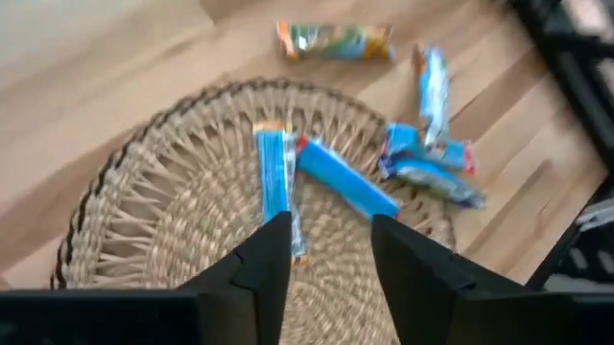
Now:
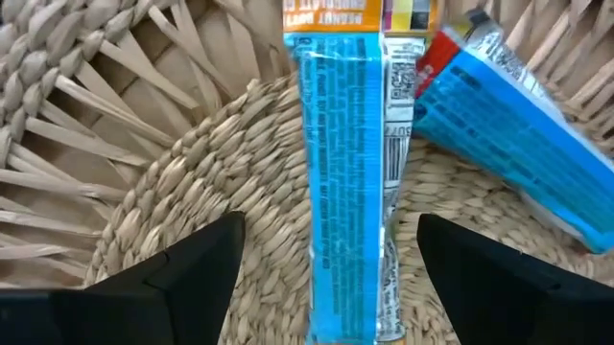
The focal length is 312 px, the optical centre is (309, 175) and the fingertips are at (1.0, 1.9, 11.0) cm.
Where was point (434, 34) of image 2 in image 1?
[301, 136]
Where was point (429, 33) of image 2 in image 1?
[298, 135]
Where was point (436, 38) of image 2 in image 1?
[301, 136]
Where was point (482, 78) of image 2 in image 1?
[317, 150]
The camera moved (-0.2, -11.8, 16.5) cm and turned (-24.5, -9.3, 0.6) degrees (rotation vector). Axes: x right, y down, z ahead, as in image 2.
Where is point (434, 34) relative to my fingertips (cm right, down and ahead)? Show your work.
In image 1: (301, 136)
Lens distortion: small
Without the rotation = (301, 136) rotated by (24.5, 9.3, -0.6) degrees = (354, -19)
Disparity in x = 354 - 434 = -80 px
Pixels from centre = 354 - 309 = 45 px
Depth = (focal length · move right - pixels from centre · move ahead) / disparity = (312 · (-0.2) - 45 · 16.5) / (-80) = (-62.4 - 742.5) / (-80) = -804.9 / (-80) = 10.1 cm
Right of the camera = (x - centre x) · depth / focal length = (434 - 309) · 10.1 / 312 = 4.0 cm
Down from the camera = (y - centre y) · depth / focal length = (34 - 175) · 10.1 / 312 = -4.6 cm
Offset = (right, down, depth) - fingertips = (4.0, -4.6, 10.1) - (1.0, 1.9, 11.0) = (3.0, -6.5, -0.9) cm
Would the fingertips close on that exact spot? no
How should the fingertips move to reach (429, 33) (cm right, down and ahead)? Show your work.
In image 1: (298, 135)
Lens distortion: small
Without the rotation = (298, 135) rotated by (24.5, 9.3, -0.6) degrees = (351, -20)
Disparity in x = 351 - 429 = -78 px
Pixels from centre = 351 - 309 = 42 px
Depth = (focal length · move right - pixels from centre · move ahead) / disparity = (312 · (-0.2) - 42 · 16.5) / (-78) = (-62.4 - 693) / (-78) = -755.4 / (-78) = 9.7 cm
Right of the camera = (x - centre x) · depth / focal length = (429 - 309) · 9.7 / 312 = 3.7 cm
Down from the camera = (y - centre y) · depth / focal length = (33 - 175) · 9.7 / 312 = -4.4 cm
Offset = (right, down, depth) - fingertips = (3.7, -4.4, 9.7) - (1.0, 1.9, 11.0) = (2.7, -6.3, -1.3) cm
Would the fingertips close on that exact spot? no
